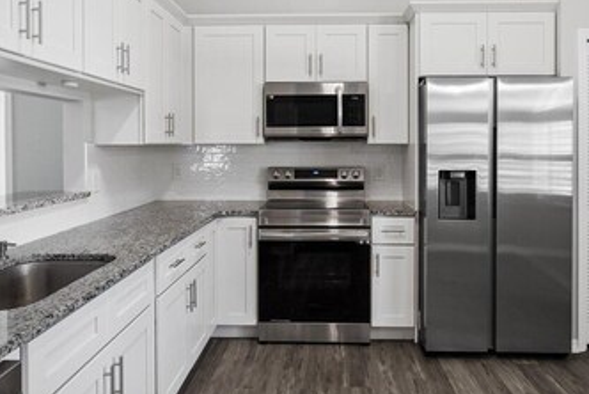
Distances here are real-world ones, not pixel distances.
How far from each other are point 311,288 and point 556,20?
247 cm

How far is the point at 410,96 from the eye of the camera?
3.44m

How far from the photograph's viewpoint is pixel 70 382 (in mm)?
1549

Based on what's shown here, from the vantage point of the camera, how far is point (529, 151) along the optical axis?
307cm

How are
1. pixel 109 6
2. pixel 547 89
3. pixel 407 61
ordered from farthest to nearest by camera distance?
pixel 407 61 > pixel 547 89 > pixel 109 6

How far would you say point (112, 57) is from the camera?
2433mm

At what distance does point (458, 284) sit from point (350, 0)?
233cm

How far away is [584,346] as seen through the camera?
332cm

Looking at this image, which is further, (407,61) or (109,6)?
(407,61)

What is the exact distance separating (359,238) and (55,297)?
2144 mm

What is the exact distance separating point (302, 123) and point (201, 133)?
78 centimetres

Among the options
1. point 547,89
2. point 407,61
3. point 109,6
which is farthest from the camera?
point 407,61

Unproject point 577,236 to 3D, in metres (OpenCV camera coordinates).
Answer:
(1.89, 0.25, 3.24)

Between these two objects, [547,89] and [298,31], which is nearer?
[547,89]

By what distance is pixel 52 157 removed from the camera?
8.95 feet

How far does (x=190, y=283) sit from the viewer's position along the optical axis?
2.89 meters

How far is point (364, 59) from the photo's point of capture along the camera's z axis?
3552 mm

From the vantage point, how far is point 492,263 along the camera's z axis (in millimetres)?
3198

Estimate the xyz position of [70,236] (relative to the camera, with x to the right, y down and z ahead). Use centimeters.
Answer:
(-110, 18, 246)

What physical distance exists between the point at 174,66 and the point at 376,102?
1.50 meters

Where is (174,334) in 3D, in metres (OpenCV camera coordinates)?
(-0.61, 0.68, 2.60)

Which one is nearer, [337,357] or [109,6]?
[109,6]

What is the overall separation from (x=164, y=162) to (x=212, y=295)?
123 cm
